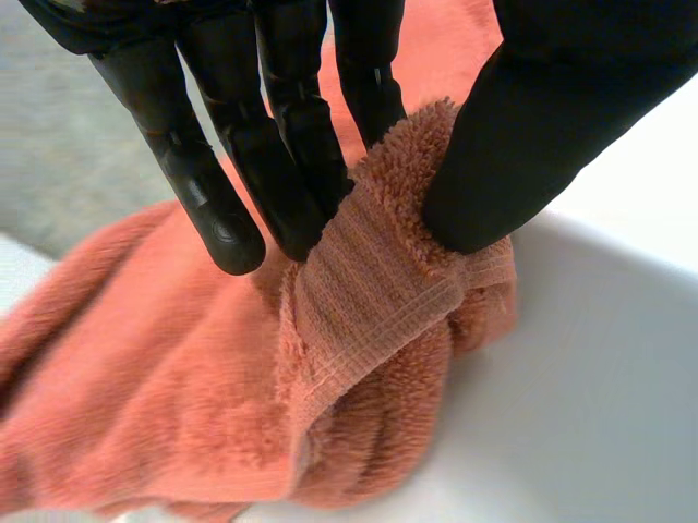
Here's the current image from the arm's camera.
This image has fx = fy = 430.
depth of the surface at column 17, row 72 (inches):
16.7
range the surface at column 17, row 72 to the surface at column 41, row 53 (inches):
1.2
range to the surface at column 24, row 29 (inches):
16.3
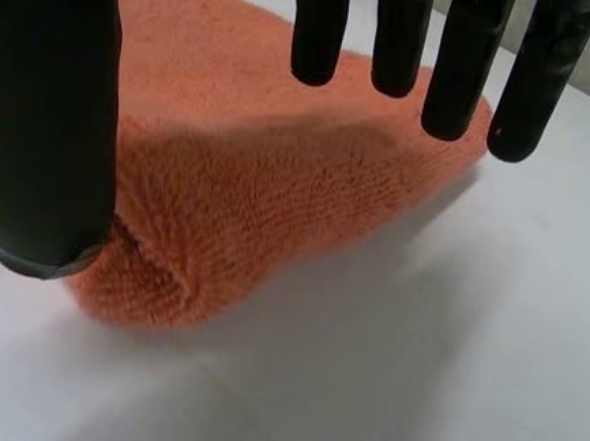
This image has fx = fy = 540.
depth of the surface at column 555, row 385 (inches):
6.9
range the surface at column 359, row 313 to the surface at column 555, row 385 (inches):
2.8
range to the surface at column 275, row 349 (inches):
6.0
